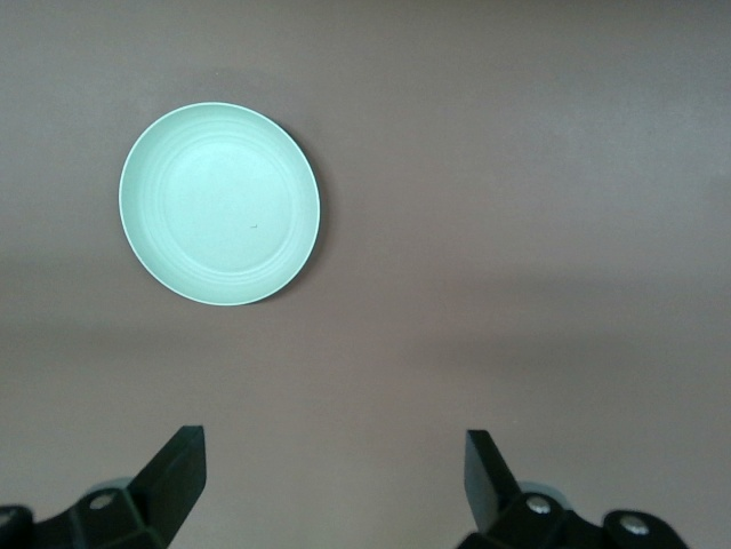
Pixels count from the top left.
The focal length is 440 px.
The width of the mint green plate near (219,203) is 22.5 cm.
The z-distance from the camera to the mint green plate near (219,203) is 51.2 cm.
